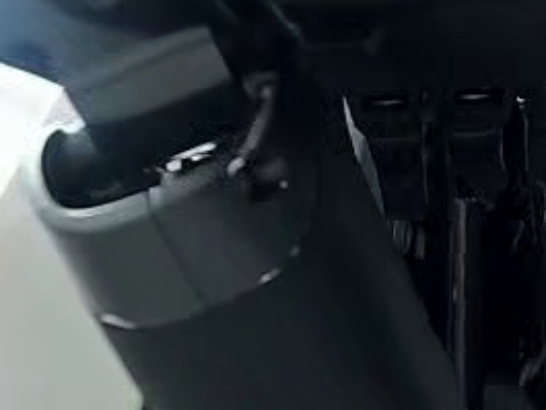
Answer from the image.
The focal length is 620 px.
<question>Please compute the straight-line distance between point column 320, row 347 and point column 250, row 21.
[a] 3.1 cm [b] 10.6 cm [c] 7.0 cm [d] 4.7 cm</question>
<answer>a</answer>
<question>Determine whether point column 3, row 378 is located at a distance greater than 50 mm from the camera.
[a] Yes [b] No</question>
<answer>a</answer>
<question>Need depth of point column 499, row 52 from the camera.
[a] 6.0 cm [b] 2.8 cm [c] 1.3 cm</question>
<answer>a</answer>
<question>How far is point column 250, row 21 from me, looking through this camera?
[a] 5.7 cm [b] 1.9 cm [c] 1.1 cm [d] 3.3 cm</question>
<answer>a</answer>
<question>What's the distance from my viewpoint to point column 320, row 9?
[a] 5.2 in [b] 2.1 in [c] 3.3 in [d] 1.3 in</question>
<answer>b</answer>
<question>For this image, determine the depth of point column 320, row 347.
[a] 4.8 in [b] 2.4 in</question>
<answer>b</answer>
